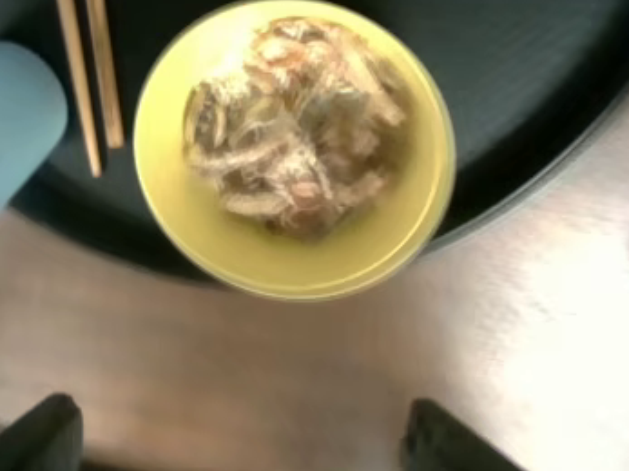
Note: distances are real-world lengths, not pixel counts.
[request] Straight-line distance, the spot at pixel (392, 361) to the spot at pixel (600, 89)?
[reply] 16.6cm
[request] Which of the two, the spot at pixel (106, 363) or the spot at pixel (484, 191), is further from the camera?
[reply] The spot at pixel (106, 363)
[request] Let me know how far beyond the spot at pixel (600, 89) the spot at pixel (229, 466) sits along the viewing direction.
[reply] 14.3cm
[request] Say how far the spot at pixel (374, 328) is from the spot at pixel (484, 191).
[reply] 9.6cm
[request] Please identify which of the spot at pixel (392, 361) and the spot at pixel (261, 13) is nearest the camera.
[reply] The spot at pixel (261, 13)
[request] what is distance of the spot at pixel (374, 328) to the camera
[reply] 31.9cm
